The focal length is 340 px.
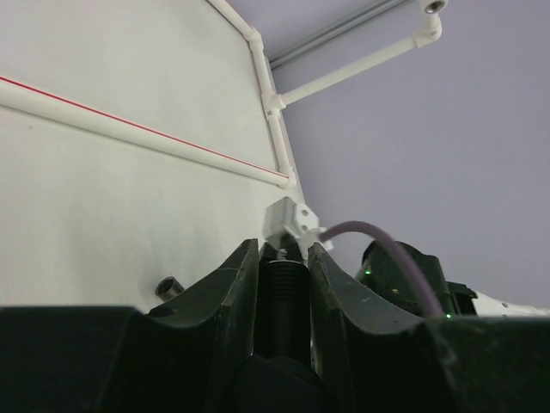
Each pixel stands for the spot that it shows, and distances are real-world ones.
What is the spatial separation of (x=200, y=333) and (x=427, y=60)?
3.010ft

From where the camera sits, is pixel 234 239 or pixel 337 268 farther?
pixel 234 239

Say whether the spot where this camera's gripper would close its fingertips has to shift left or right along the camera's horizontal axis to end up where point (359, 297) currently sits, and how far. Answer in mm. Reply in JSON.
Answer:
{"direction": "right", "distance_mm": 20}

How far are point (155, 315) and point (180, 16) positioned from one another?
63.3 centimetres

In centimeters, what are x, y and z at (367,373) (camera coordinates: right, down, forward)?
(1.4, 2.7, 5.4)

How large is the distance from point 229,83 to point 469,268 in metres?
0.65

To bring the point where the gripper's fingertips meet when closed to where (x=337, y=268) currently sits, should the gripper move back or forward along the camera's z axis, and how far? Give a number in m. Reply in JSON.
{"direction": "back", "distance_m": 0.041}

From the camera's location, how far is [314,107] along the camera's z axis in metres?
0.93

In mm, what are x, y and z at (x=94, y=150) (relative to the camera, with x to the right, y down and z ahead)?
(-190, -58, 341)

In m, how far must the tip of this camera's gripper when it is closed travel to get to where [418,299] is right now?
0.16

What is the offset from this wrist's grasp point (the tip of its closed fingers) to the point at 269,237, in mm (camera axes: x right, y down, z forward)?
(-9, 4, 117)

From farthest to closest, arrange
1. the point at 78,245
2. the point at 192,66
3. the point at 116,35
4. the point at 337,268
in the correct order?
the point at 192,66, the point at 116,35, the point at 78,245, the point at 337,268

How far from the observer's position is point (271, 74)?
0.93 metres

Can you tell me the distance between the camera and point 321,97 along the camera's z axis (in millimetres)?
918

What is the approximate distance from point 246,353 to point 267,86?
2.534 ft

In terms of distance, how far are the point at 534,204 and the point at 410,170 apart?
258 mm

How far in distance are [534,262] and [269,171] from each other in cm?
57.7

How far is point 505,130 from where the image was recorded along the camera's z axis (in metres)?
0.72

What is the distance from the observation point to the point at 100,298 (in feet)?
0.99

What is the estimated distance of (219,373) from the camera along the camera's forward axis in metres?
0.07

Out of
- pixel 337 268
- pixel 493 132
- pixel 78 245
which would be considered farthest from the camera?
pixel 493 132

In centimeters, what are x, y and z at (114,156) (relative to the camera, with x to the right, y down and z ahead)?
(-17.9, -5.5, 36.3)

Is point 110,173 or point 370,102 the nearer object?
point 110,173

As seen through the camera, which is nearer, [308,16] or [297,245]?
[297,245]

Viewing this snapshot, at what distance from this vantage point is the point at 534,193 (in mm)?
692

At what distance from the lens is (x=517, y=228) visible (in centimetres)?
70.1

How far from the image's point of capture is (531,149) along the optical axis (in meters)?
0.70
